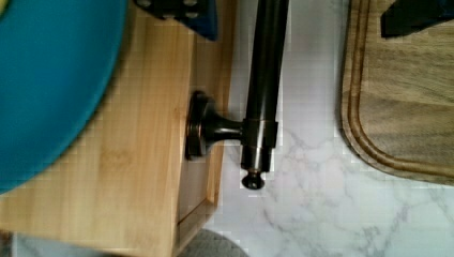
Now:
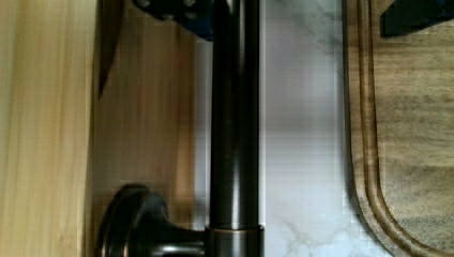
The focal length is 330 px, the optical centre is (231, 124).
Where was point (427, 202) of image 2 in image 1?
[389, 124]
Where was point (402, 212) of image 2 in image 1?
[370, 129]
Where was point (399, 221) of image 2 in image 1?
[368, 135]
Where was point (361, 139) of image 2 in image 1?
[350, 78]
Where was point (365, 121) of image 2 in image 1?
[355, 65]
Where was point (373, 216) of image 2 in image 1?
[350, 130]
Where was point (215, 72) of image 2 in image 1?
[258, 22]
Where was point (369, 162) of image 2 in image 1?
[353, 94]
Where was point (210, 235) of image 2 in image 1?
[247, 123]
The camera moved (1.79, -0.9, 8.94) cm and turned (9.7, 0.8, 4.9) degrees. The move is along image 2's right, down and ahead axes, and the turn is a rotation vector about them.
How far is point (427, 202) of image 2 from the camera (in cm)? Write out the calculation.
Match in image 1: (389, 124)
Lens distortion: small
Without the rotation = (389, 124) rotated by (-9.7, -0.8, -4.9) degrees = (387, 167)
Parallax in x = 387 − 427 = -40 px
Pixels from centre = 387 − 231 = 156 px
Depth = (focal length × move right − pixels from centre × move ahead) / parallax = (330 × 1.79 − 156 × 8.94) / (-40) = (590.7 − 1394.64) / (-40) = -803.94 / (-40) = 20.1 cm
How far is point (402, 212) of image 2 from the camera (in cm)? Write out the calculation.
Match in image 1: (370, 129)
Lens distortion: small
Without the rotation = (370, 129) rotated by (-9.7, -0.8, -4.9) degrees = (369, 173)
Parallax in y = 173 − 212 = -39 px
Pixels from centre = 173 − 124 = 49 px
Depth = (focal length × move down − pixels from centre × move ahead) / parallax = (330 × (-0.9) − 49 × 8.94) / (-39) = (-297 − 438.06) / (-39) = -735.06 / (-39) = 18.8 cm
